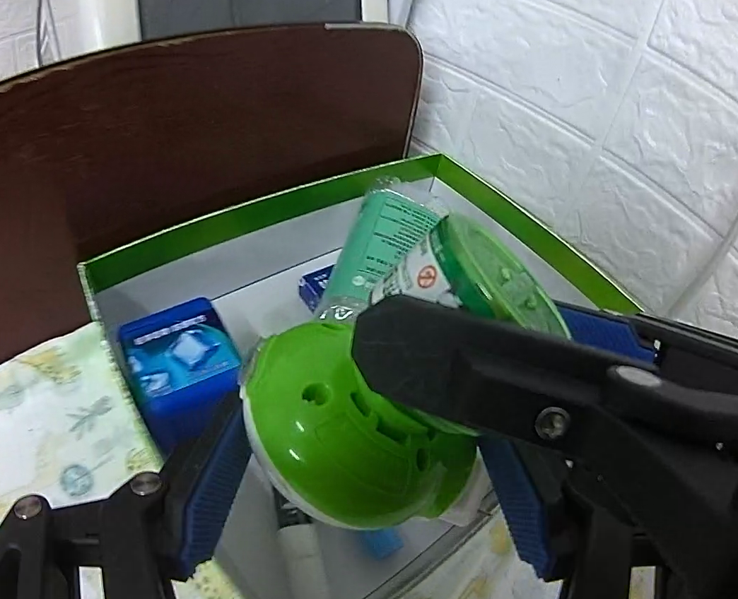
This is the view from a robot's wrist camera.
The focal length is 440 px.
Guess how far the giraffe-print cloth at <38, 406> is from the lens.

around 19.5 cm

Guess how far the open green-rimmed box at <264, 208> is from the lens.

around 25.3 cm

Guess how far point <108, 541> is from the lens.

around 5.7 cm

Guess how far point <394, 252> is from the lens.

around 21.9 cm

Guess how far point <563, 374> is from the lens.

around 6.0 cm

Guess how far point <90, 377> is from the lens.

around 21.6 cm

